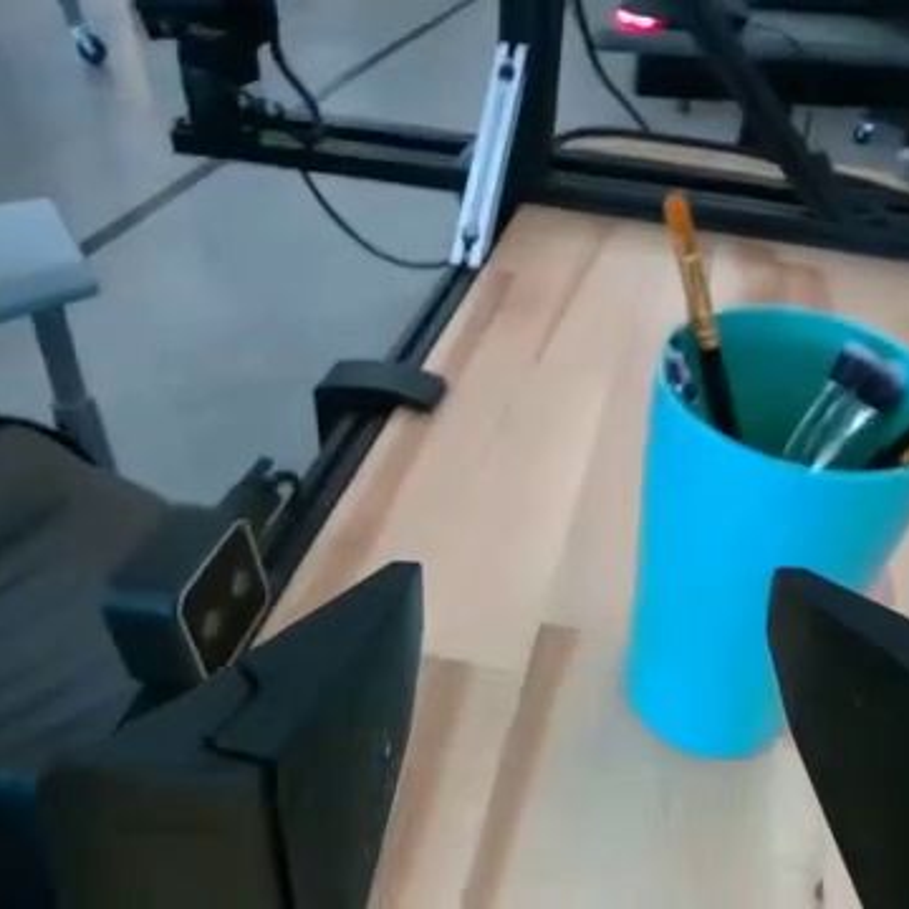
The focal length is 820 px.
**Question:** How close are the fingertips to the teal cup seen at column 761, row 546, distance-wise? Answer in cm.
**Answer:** 10.6 cm

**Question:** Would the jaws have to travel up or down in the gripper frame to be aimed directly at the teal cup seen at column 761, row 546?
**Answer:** down

